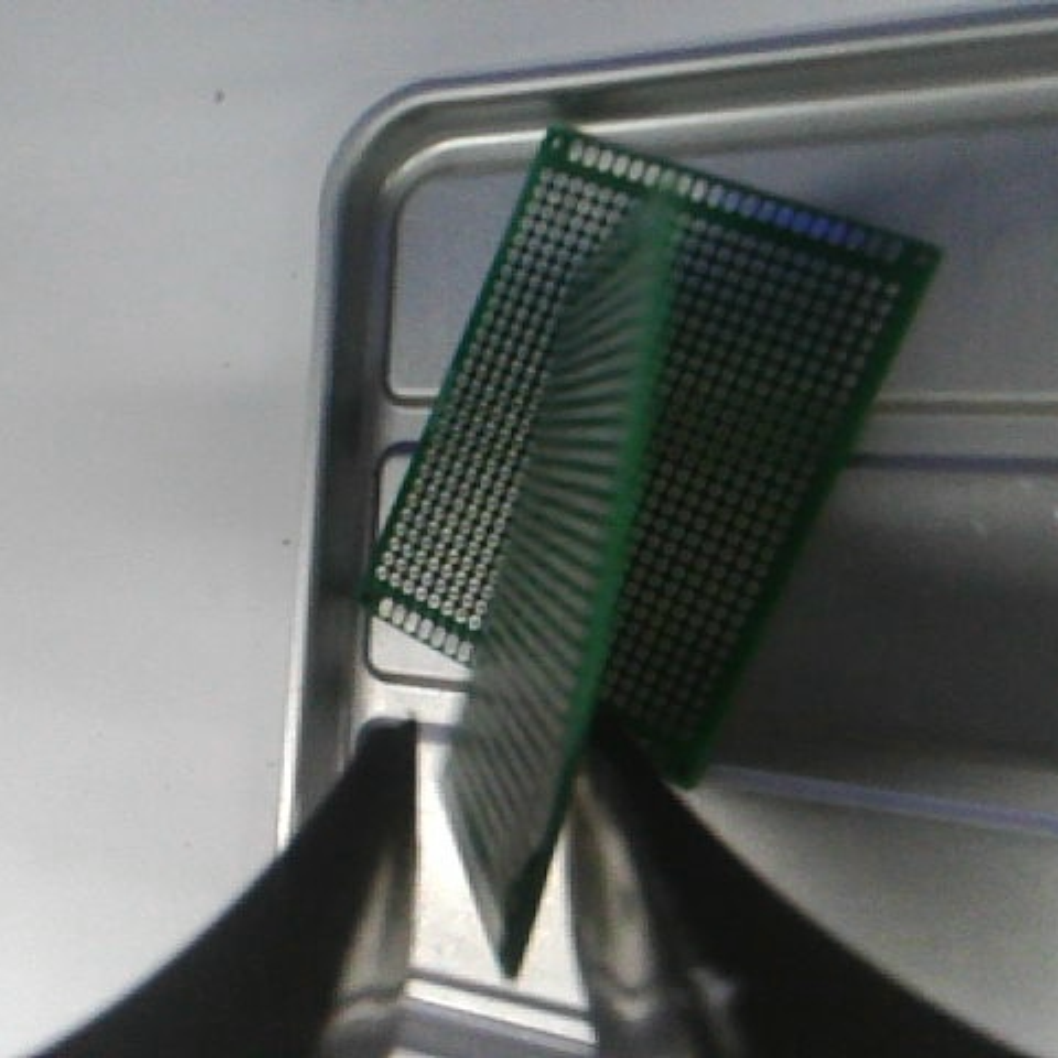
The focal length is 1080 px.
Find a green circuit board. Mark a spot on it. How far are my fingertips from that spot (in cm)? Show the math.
Where the fingertips would meet: pixel (497, 801), depth ≈ 11.7 cm
Green circuit board: pixel (576, 598), depth ≈ 10.9 cm
Forward = object depth - fingertip depth = 10.9 - 11.7 = -0.8 cm
Right of the fingertips ≈ 0.8 cm
Down from the fingertips ≈ -2.2 cm
Total distance = sqrt(forward^2 + right^2 + down^2) = sqrt((-0.8)^2 + 0.8^2 + (-2.2)^2) = 2.5 cm
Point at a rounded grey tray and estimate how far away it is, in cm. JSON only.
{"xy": [349, 265], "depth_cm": 17.8}
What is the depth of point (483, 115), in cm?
17.1
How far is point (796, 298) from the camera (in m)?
0.152
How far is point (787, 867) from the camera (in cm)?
15.0
